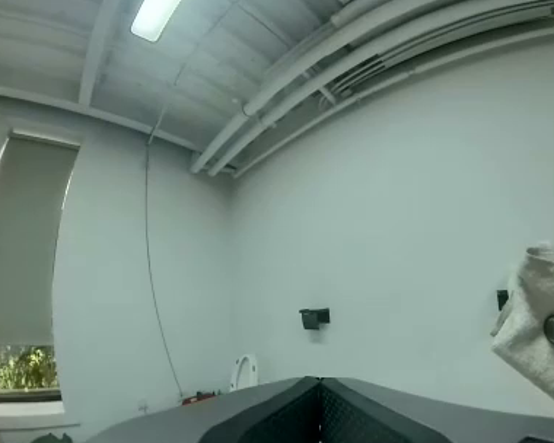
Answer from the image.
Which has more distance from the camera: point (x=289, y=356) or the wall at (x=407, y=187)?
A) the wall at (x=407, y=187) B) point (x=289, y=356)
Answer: B
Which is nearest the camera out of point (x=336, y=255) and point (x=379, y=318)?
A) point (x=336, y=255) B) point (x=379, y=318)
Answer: B
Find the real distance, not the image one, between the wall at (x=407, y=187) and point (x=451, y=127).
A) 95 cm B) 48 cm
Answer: B
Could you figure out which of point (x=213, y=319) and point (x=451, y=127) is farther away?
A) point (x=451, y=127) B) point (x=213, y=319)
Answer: B
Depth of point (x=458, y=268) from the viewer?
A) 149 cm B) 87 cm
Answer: B
